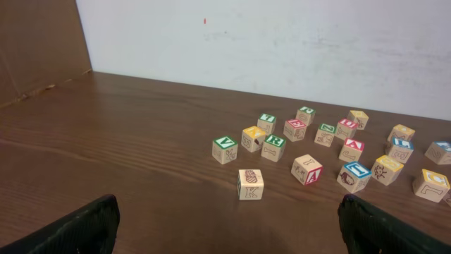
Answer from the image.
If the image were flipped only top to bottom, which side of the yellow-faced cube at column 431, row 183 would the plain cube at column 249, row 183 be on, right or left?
Left.

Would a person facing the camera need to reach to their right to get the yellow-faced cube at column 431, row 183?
No.

